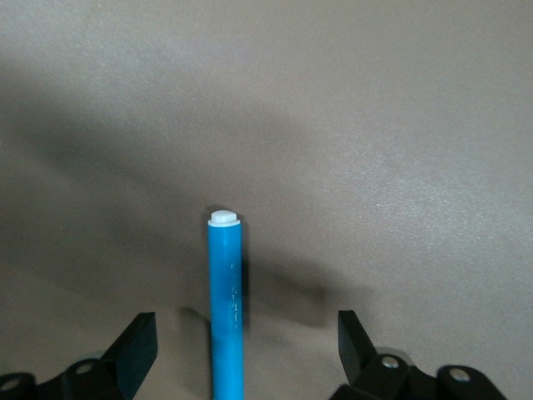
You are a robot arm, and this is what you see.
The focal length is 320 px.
From the fingertips, the distance to the blue marker seen at 226,301 comes to 1 in.
